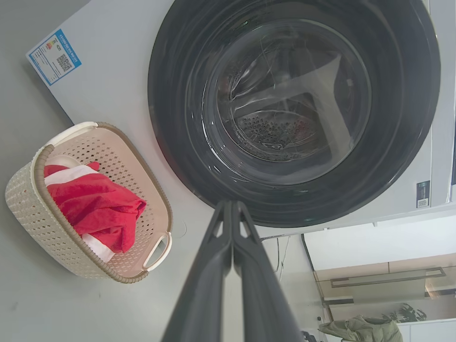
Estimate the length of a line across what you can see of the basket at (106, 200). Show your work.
True size: about 22.2 cm
Opposite edges: (48, 252), (146, 165)
Apparent size = sqrt((146 - 48)^2 + (252 - 165)^2) = 131 px
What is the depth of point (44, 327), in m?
0.365
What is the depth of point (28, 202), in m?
0.288
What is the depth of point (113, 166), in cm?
48.2
